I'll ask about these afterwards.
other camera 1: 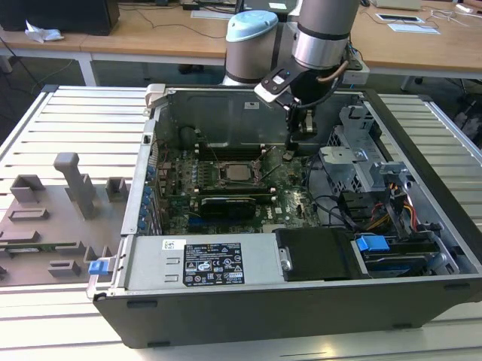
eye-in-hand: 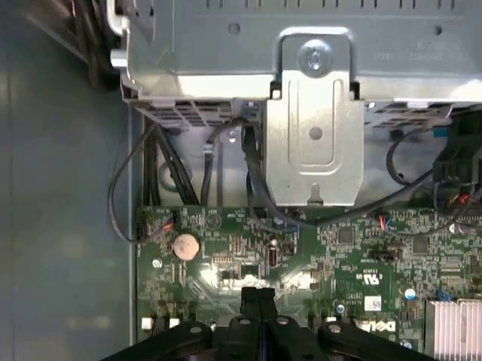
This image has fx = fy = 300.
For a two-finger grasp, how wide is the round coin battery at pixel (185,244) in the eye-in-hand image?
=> approx. 2.0cm
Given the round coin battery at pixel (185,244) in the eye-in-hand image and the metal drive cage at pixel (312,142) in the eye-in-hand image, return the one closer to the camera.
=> the metal drive cage
